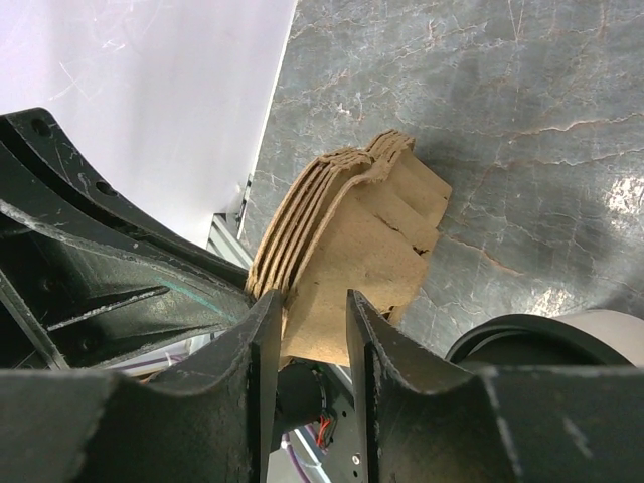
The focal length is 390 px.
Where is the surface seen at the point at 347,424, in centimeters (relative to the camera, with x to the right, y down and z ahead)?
(2.7, 18.0, 38.9)

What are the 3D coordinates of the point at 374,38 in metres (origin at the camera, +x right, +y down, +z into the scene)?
(0.049, -0.184, 0.353)

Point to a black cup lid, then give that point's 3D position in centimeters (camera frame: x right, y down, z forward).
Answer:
(542,337), at (8.2, 3.5, 14.4)

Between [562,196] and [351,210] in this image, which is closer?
[351,210]

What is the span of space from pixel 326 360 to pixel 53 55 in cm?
43.7

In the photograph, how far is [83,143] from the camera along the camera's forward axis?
464mm

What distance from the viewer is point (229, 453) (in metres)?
0.063

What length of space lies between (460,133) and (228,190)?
0.399m

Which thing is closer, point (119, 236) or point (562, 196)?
point (119, 236)

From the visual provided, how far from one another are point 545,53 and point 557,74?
17mm

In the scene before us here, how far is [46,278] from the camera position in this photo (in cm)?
15.4

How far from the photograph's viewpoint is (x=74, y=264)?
0.155 metres

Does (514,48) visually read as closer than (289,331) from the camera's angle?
No

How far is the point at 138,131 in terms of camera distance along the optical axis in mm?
491

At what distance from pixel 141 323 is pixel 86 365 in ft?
0.090

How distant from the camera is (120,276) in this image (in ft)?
0.512

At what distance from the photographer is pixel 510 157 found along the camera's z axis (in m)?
0.265

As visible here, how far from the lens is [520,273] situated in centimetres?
26.3

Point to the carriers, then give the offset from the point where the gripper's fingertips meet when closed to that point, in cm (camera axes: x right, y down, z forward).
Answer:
[353, 232], offset (1.6, -2.5, 1.7)
